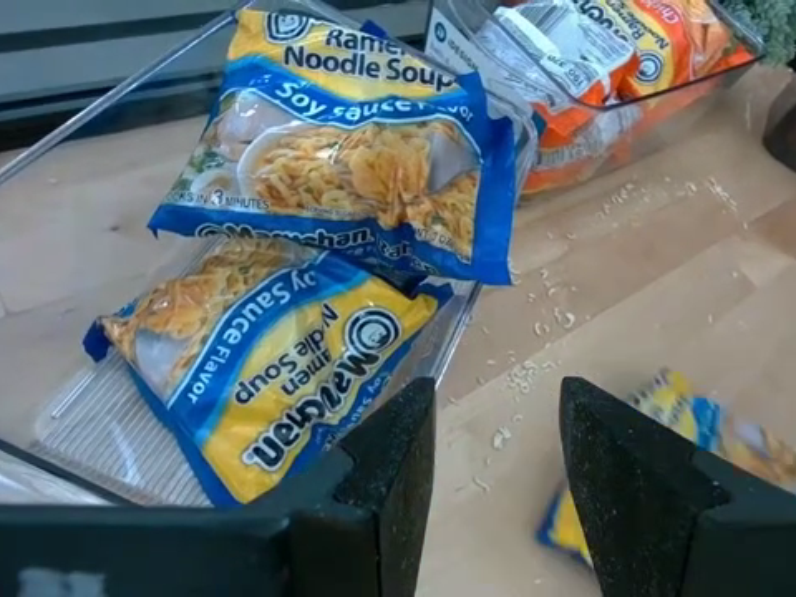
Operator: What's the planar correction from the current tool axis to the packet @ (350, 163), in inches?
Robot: 1.7 left, then 1.5 up
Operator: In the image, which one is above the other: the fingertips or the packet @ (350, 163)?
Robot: the packet @ (350, 163)
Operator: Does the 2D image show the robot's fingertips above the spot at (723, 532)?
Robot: yes
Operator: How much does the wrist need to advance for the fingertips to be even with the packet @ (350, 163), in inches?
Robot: 3.8
